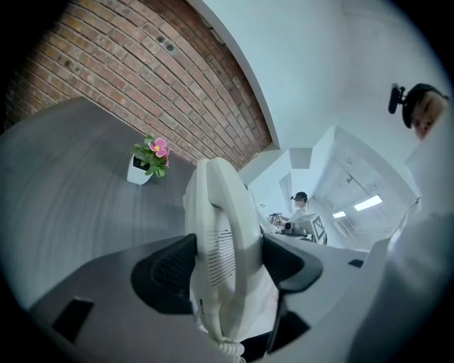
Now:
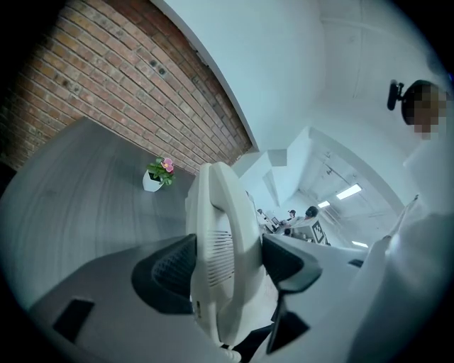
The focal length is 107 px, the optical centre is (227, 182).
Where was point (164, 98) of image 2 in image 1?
[172, 76]
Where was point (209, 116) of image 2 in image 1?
[224, 101]
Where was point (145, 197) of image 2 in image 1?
[129, 191]
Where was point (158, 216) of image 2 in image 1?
[137, 220]
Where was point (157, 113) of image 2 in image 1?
[162, 93]
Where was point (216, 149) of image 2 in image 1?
[230, 143]
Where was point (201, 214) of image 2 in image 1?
moved
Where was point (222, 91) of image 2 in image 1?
[240, 74]
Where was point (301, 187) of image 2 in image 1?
[316, 195]
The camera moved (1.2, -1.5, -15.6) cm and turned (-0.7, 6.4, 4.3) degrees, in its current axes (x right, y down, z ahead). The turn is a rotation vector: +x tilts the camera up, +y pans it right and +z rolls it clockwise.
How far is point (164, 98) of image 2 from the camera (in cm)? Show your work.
In image 1: (172, 76)
Lens distortion: too large to triangulate
Estimated depth ≈ 48.8 cm
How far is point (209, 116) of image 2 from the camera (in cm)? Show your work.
In image 1: (224, 101)
Lens distortion: too large to triangulate
Estimated depth ≈ 73.2 cm
